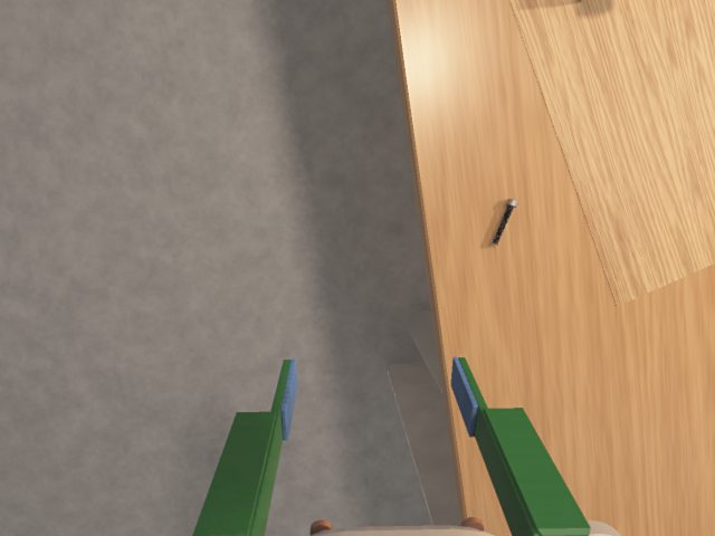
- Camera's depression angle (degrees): 80
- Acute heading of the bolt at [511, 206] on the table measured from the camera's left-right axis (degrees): 69
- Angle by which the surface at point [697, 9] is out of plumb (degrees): 90
